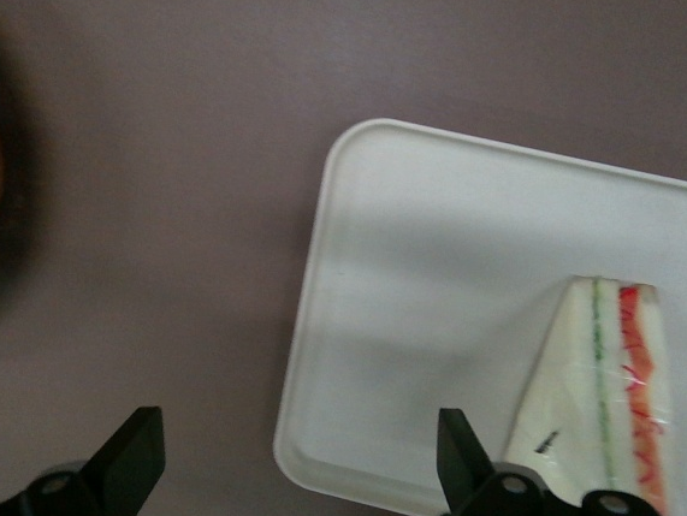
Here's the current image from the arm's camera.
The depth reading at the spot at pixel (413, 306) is 30.8 cm.
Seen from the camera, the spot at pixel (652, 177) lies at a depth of 27.0 cm.
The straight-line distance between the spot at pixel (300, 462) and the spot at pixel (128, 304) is 17.2 cm.
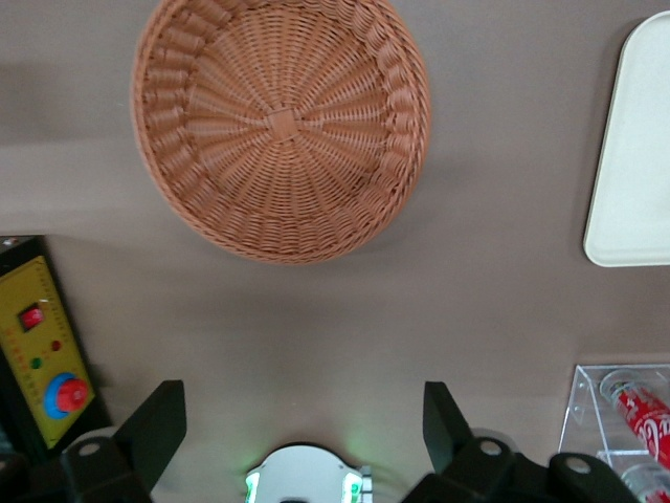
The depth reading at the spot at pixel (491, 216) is 47.9 cm.
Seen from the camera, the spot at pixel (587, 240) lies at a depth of 47.9 cm.
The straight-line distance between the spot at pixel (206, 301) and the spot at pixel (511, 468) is 49.7 cm.
